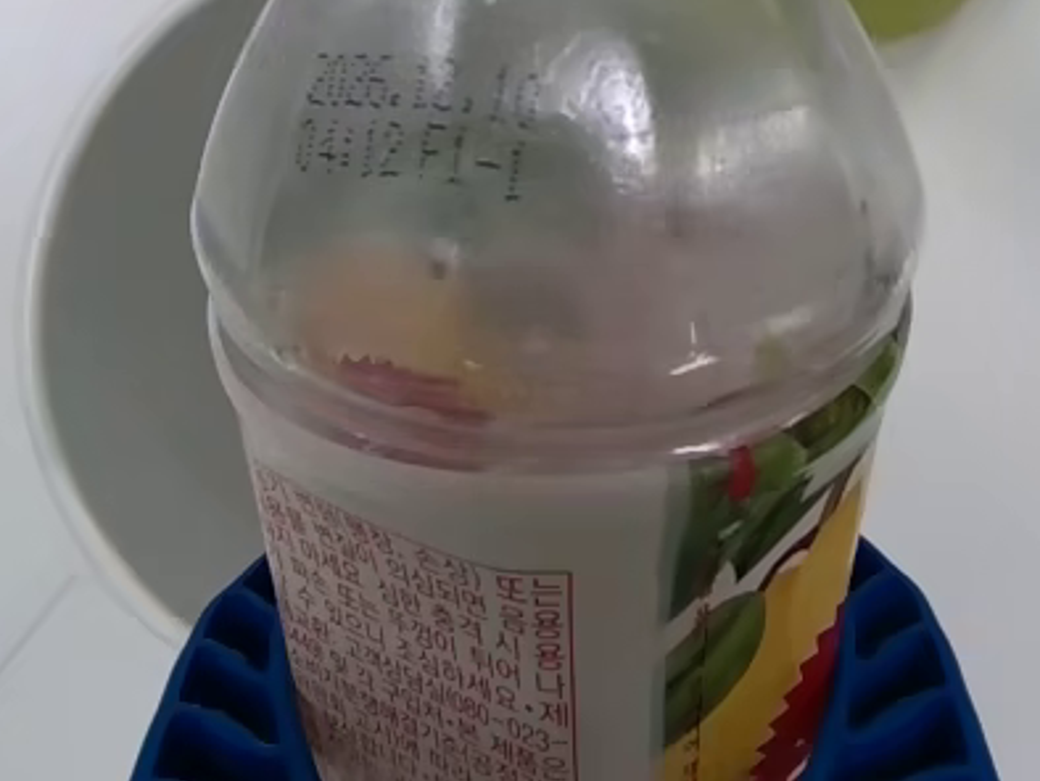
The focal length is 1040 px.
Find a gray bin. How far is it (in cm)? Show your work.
Pixel: (109, 317)
Endpoints: (135, 581), (165, 28)
Apparent span = sqrt((165 - 135)^2 + (581 - 28)^2) = 554 px
Real span: about 13.8 cm
Depth = focal length * real span / apparent span = 1040 * 13.8 / 554 = 25.9 cm
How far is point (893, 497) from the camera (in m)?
0.463
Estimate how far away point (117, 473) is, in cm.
26.5
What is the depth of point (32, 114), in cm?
50.1
